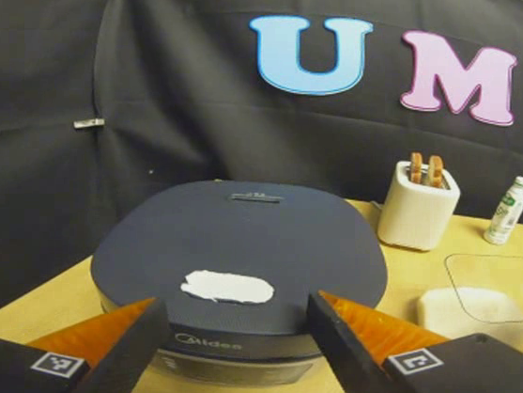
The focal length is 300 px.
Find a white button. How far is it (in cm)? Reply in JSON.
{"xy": [227, 286], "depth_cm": 20.9}
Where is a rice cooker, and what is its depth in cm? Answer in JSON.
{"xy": [235, 243], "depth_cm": 26.3}
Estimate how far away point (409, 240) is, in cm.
53.8
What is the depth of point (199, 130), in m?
0.897
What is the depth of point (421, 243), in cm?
52.9
